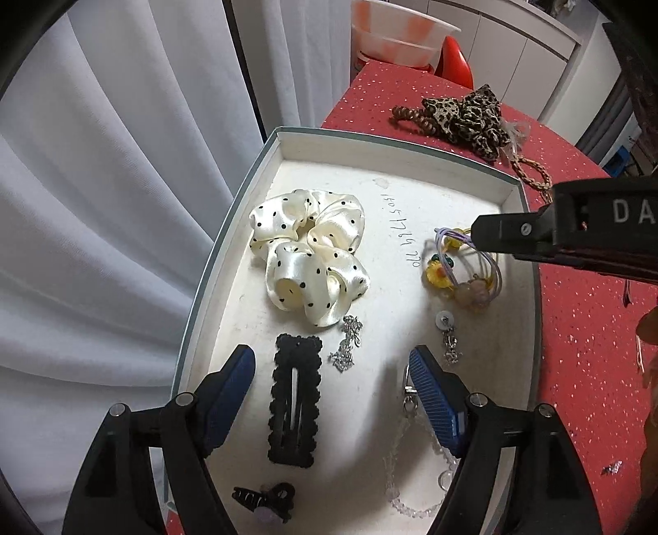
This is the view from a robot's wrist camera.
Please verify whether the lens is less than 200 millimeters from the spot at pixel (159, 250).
No
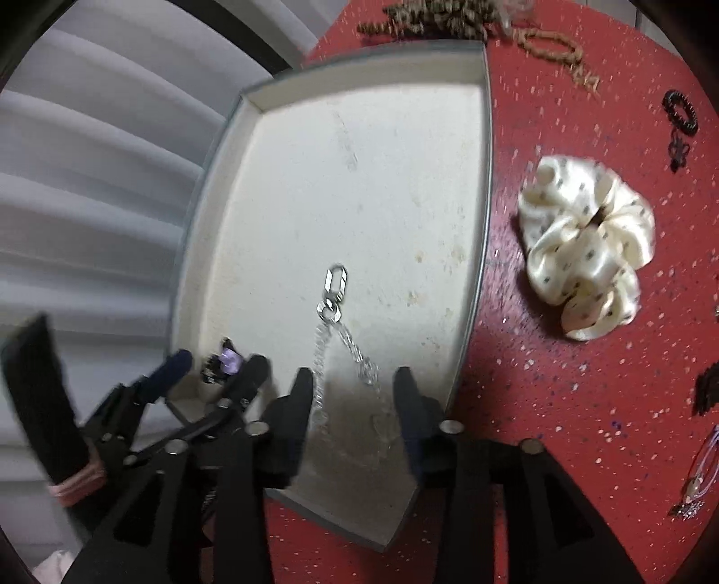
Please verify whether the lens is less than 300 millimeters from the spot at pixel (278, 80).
Yes
